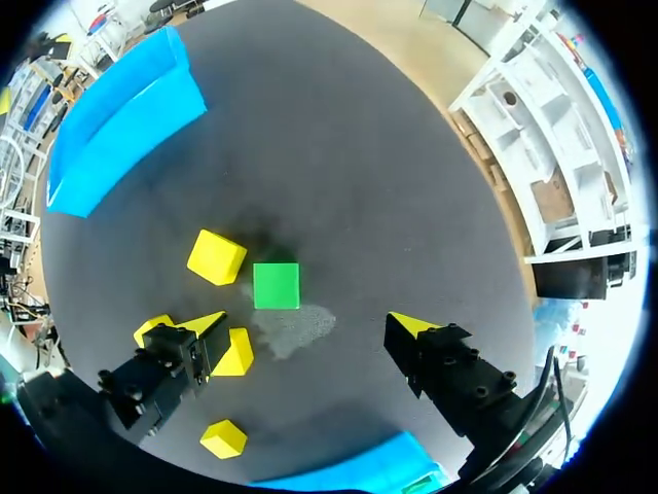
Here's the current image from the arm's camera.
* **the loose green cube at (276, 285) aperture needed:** 0.030 m
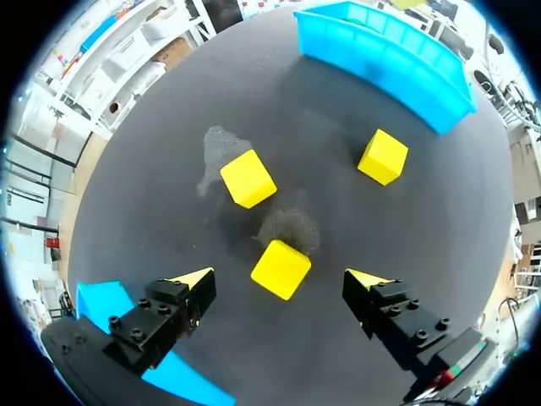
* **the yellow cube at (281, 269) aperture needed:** 0.031 m
